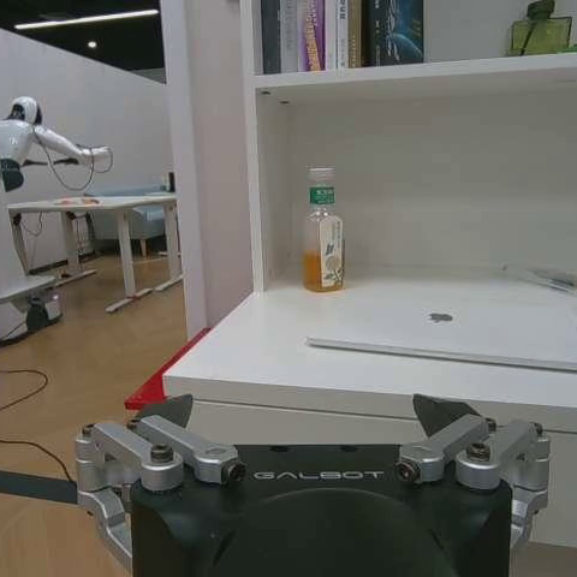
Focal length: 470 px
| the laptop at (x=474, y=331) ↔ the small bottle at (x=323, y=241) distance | 27 centimetres |
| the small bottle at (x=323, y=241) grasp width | 6 centimetres |
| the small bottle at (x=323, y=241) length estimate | 19 centimetres |
